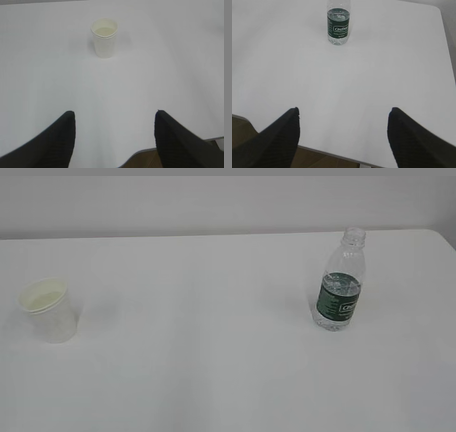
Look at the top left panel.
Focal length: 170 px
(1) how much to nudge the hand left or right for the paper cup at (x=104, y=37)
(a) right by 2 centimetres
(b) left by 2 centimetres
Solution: b
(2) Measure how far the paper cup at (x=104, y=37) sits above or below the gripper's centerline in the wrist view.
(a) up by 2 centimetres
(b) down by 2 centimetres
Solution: a
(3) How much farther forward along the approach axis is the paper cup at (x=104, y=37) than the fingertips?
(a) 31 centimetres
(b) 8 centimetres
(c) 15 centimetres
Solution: a
